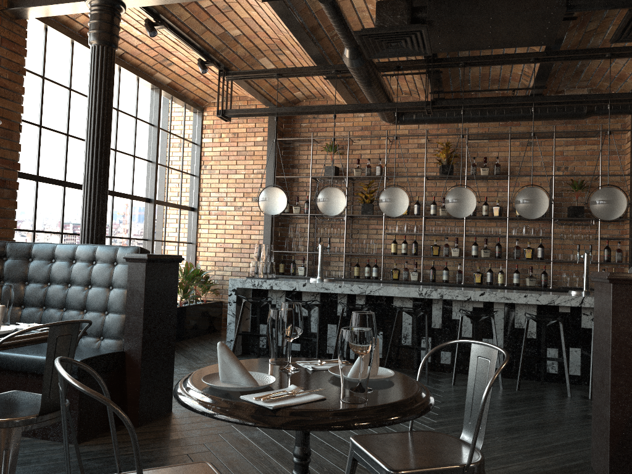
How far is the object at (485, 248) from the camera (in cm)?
762.8
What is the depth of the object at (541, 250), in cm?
745.5
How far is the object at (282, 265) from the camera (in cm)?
846.5
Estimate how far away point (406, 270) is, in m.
7.89
